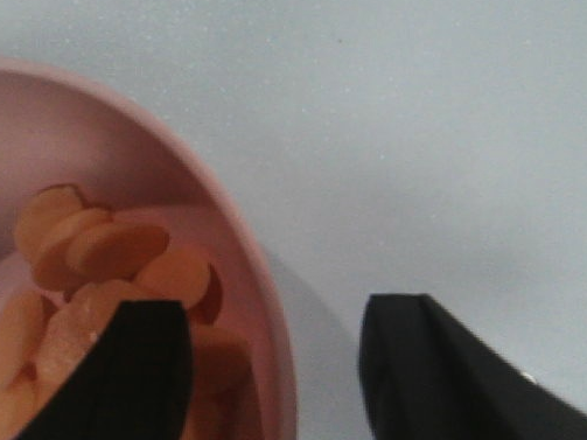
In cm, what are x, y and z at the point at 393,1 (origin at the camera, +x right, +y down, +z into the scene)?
(2.9, -6.4, 16.7)

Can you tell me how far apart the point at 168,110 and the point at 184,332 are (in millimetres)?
87

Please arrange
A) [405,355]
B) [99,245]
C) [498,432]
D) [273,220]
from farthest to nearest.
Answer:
[273,220], [99,245], [405,355], [498,432]

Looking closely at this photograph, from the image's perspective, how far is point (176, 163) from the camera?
5.65 inches

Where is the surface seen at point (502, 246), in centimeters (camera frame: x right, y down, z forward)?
(5.8, 0.7, 16.4)

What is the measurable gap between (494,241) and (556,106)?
4.1cm

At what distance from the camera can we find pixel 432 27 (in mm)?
166

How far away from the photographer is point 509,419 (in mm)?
76

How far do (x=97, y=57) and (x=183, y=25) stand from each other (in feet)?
0.095

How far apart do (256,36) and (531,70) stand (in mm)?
79

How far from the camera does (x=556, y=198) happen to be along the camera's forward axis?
0.163 metres

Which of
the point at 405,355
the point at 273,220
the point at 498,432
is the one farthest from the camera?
the point at 273,220

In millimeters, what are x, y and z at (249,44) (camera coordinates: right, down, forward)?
(-13, -53, 171)

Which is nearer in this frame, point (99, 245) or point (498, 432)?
point (498, 432)

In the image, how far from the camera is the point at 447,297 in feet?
0.542

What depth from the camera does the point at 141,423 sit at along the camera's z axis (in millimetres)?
82

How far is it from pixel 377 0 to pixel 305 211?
0.215 ft

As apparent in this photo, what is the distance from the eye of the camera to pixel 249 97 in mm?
170

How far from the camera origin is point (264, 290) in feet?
0.446

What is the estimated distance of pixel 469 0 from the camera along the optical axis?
16.6cm

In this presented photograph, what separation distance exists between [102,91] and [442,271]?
113mm

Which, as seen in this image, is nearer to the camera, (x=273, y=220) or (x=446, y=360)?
(x=446, y=360)

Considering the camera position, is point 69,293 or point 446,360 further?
point 69,293
